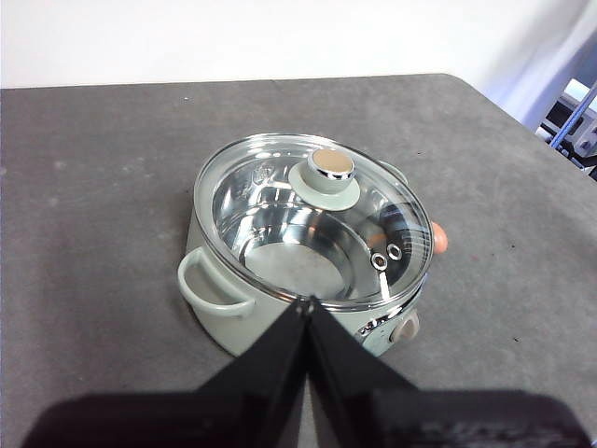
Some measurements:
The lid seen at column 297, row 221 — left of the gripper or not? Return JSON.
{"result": true}
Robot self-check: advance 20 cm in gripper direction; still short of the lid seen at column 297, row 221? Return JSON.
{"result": true}
